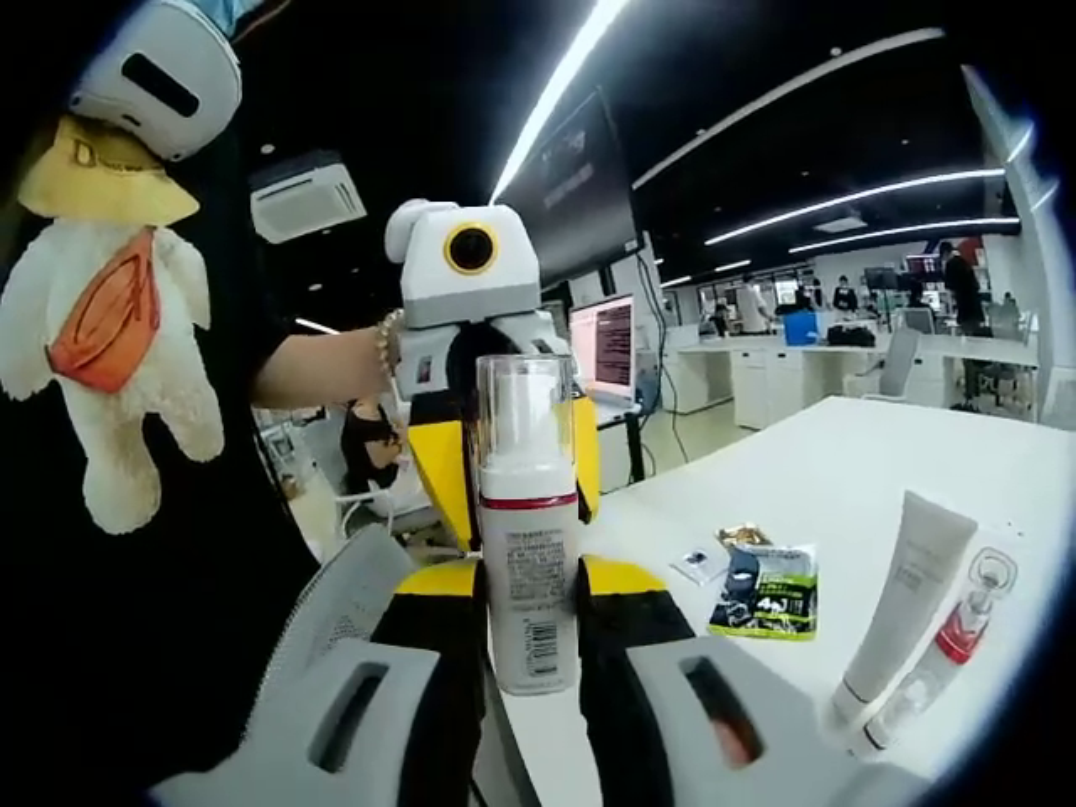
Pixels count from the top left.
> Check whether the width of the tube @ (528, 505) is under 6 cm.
Yes.
